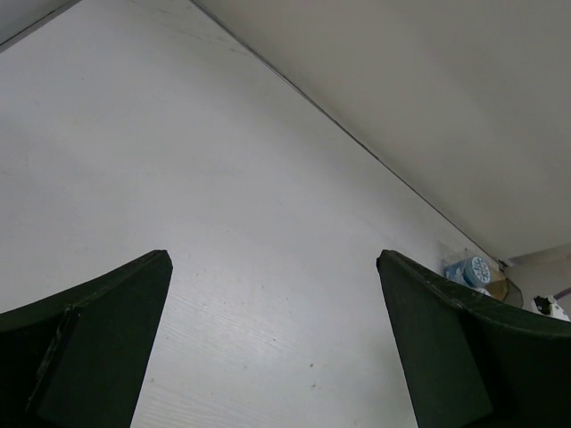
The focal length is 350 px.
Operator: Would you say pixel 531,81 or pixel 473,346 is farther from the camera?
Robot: Pixel 531,81 is farther.
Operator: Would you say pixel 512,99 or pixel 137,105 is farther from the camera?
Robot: Pixel 512,99 is farther.
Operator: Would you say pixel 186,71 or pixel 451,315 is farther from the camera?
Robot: Pixel 186,71 is farther.
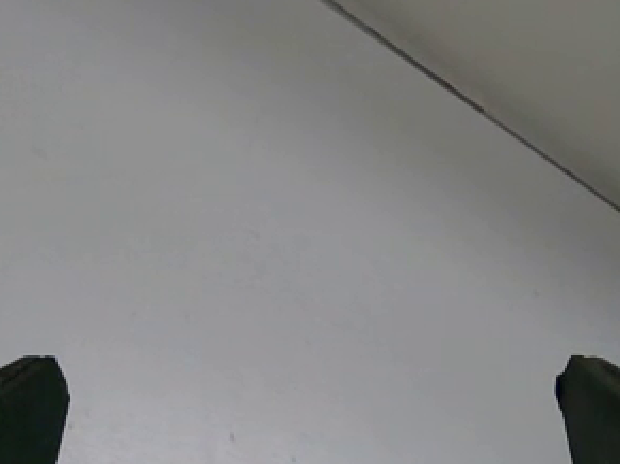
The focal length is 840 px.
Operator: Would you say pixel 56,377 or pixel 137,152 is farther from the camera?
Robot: Pixel 137,152 is farther.
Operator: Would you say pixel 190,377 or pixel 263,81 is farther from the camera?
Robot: Pixel 263,81 is farther.
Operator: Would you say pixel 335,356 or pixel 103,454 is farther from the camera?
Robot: Pixel 335,356 is farther.
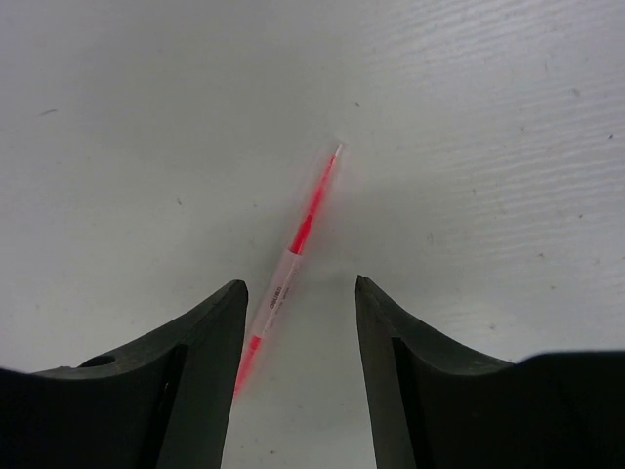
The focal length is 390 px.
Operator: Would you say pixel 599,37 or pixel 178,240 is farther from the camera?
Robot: Pixel 178,240 is farther.
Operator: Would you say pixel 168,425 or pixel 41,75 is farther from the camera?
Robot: Pixel 41,75 is farther.
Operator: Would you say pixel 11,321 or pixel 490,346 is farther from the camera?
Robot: Pixel 11,321 is farther.
